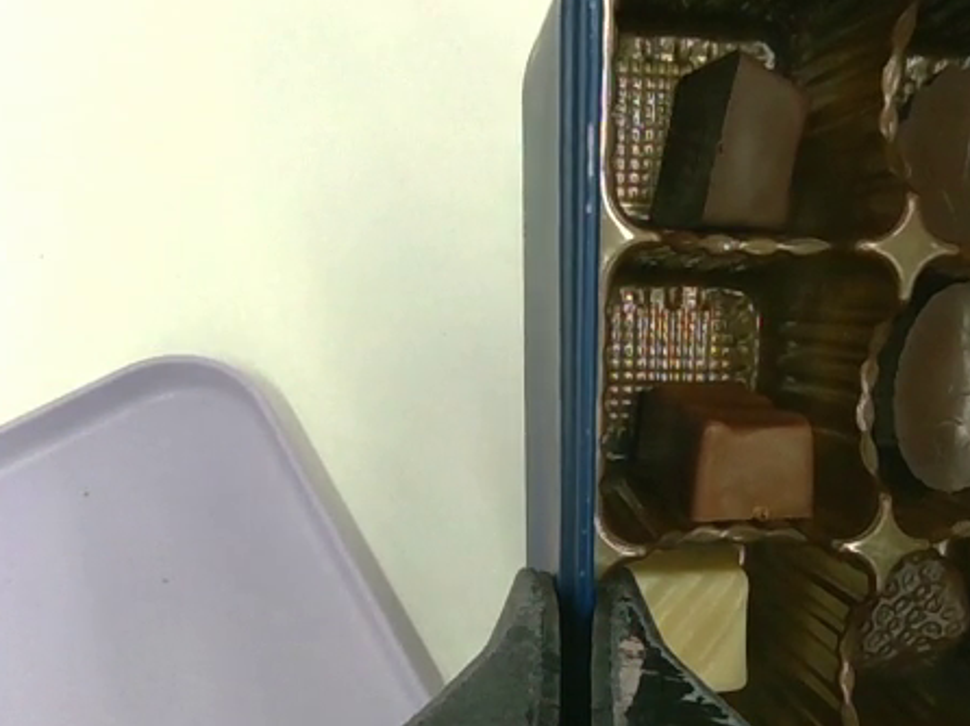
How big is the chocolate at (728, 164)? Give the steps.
Physical span ≈ 2.5 cm
Endpoints: (717, 224), (748, 57)
Span in the image = √((748 − 717)² + (224 − 57)²) = 170 px
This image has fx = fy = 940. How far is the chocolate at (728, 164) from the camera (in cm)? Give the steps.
Depth = focal length × physical span ÷ span in the image = 940 × 2.5 ÷ 170 = 13.8 cm
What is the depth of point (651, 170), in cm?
16.1
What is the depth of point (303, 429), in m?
0.31
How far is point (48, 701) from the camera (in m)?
0.27
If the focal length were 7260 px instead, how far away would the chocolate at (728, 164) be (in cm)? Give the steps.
Depth = focal length × physical span ÷ span in the image = 7260 × 2.5 ÷ 170 = 106.8 cm
